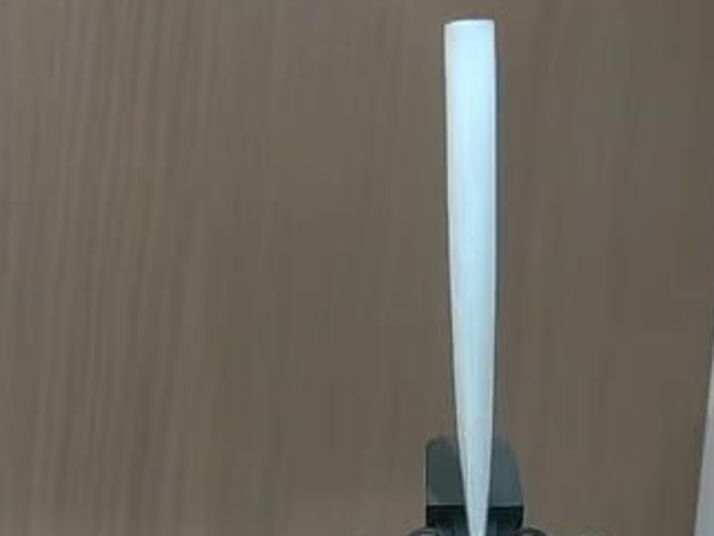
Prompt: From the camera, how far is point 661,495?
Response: 773 millimeters

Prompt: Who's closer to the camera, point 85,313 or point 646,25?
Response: point 85,313

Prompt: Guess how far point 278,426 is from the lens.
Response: 457 millimeters

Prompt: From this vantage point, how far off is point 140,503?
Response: 409 millimeters

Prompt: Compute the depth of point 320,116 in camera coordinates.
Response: 455 millimeters

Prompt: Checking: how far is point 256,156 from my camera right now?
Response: 431 millimeters

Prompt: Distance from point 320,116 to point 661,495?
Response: 520 millimeters

